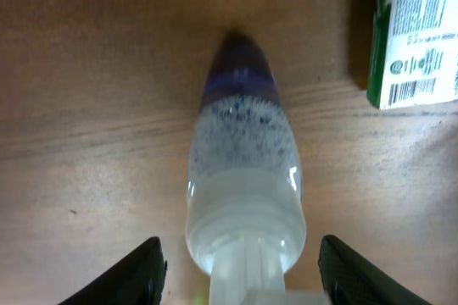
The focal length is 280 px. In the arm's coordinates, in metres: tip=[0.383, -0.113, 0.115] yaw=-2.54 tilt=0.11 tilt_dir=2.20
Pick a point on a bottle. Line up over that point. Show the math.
Bottle: pixel (247, 227)
Where the gripper would land: (243, 107)
Offset right in the image ≈ 0.002 m
Offset up in the image ≈ 0.018 m (as if seen from straight overhead; perspective puts the point's pixel below the landing spot)
Image right, in the arm's axes = (cos(yaw), sin(yaw)) = (cos(-2.54), sin(-2.54)) = (-0.824, -0.566)
Image up, in the arm's axes = (-sin(yaw), cos(yaw)) = (0.566, -0.824)
Move = offset right × image right + offset up × image up = 0.002 × (-0.824, -0.566) + 0.018 × (0.566, -0.824) = (0.009, -0.016) m
Goal = tip + move = (0.383, -0.113) + (0.009, -0.016) = (0.392, -0.129) m
Distance to move = √(0.009² + (-0.016)²) = 0.018 m
Lined up before the move (within 0.02 m)? 0.018 < 0.02, so yes
